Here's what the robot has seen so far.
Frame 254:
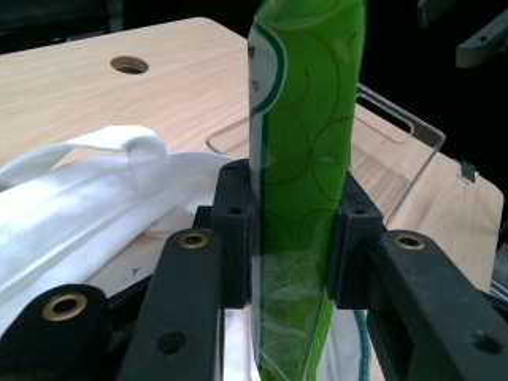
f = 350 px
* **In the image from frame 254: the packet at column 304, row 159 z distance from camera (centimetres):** 8
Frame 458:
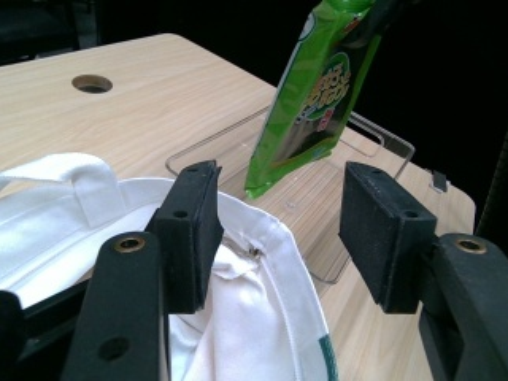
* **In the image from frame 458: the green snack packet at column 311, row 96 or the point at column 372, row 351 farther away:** point at column 372, row 351
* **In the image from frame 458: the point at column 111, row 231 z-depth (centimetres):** 22
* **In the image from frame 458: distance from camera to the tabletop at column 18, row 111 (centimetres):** 38
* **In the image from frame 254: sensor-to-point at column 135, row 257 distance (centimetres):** 25
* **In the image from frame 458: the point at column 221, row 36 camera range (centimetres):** 107
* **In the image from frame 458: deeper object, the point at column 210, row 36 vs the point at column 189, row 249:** point at column 210, row 36
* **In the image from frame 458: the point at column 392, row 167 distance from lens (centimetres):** 50
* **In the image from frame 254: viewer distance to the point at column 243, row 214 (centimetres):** 8
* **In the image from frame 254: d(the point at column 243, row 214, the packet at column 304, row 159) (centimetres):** 2
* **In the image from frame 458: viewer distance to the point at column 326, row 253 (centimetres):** 35
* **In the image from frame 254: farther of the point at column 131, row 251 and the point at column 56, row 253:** point at column 131, row 251
